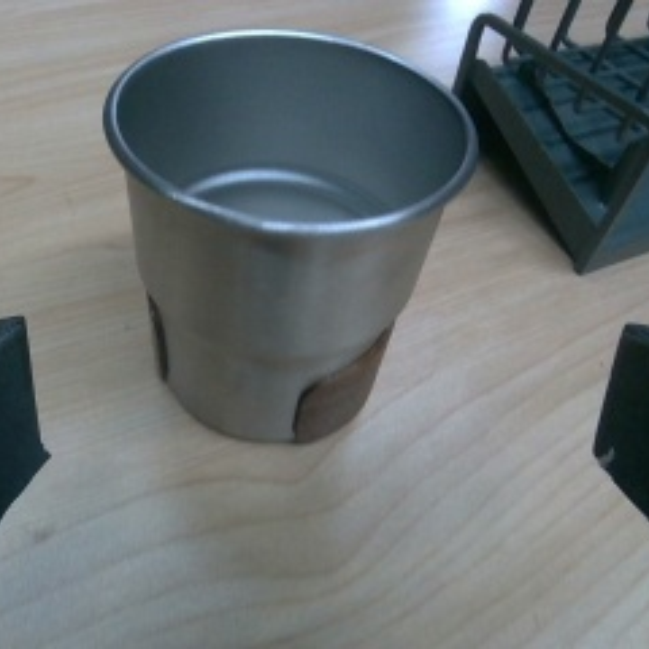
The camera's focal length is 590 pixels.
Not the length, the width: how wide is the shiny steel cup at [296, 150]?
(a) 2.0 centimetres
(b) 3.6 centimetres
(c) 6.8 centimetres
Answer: (c) 6.8 centimetres
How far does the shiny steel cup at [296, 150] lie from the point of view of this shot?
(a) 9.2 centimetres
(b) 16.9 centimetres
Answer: (b) 16.9 centimetres
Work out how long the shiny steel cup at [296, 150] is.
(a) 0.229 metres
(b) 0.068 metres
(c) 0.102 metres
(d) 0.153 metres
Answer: (c) 0.102 metres
